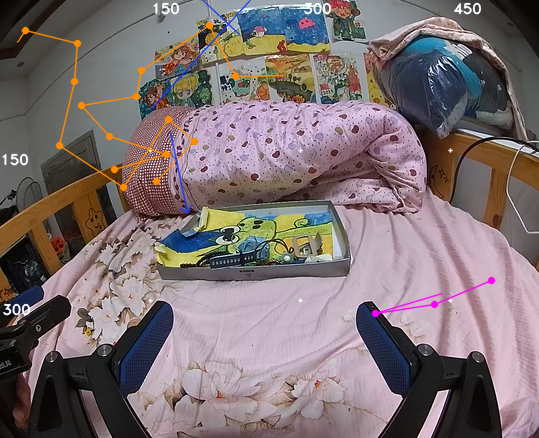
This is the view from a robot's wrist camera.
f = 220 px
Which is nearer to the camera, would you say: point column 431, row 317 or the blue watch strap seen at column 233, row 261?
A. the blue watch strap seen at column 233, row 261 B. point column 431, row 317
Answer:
B
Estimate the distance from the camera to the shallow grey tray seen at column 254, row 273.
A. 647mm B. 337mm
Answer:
B
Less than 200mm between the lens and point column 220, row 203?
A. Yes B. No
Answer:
B
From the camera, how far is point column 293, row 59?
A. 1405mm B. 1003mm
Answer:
B
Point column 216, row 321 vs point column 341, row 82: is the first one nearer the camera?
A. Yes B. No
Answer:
A
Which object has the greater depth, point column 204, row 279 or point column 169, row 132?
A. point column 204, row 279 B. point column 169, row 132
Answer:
B
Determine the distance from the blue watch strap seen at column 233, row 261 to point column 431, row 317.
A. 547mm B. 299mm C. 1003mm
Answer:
B
